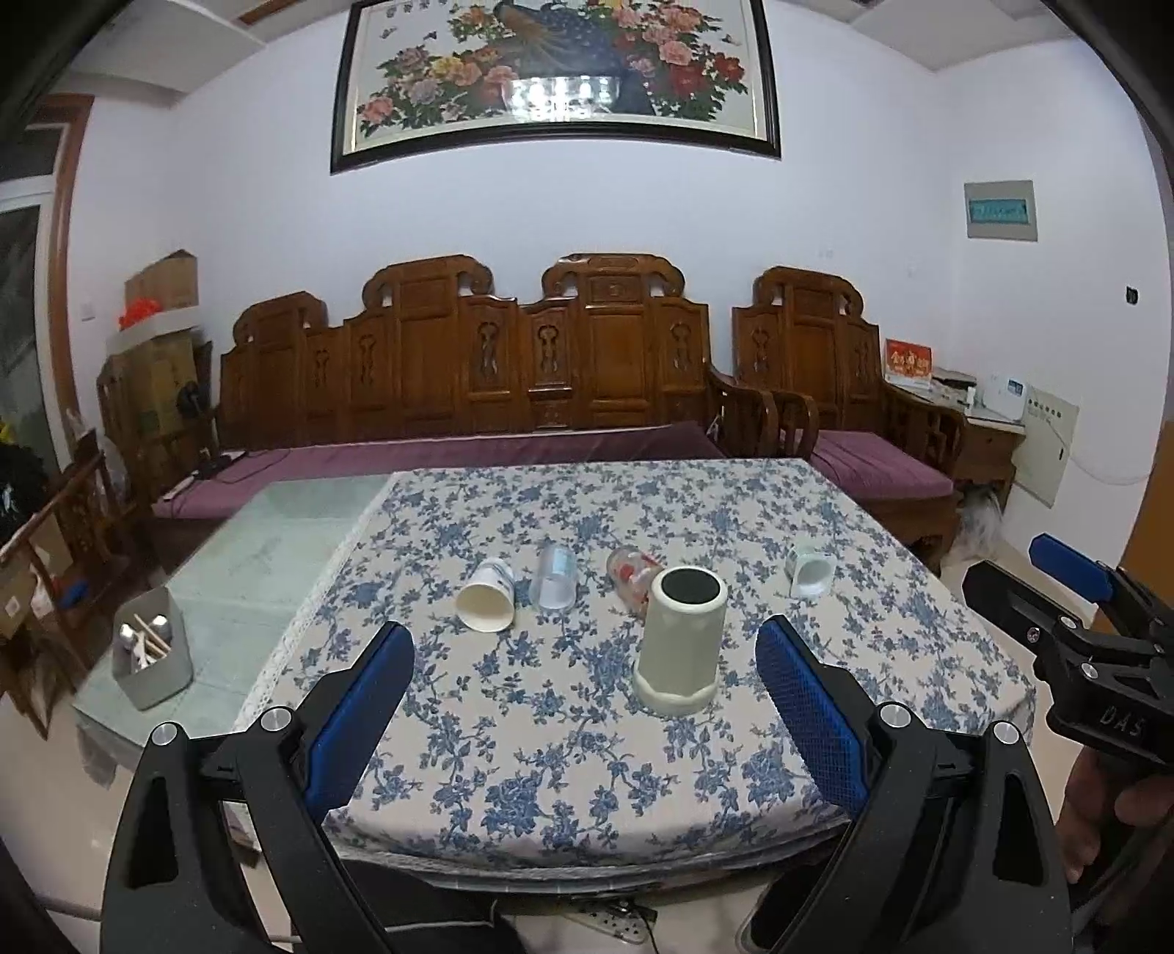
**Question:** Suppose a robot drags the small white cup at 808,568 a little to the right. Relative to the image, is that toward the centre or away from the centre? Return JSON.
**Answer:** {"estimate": "away from the centre"}

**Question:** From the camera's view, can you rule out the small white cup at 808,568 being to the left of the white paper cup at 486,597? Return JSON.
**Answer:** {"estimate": "yes"}

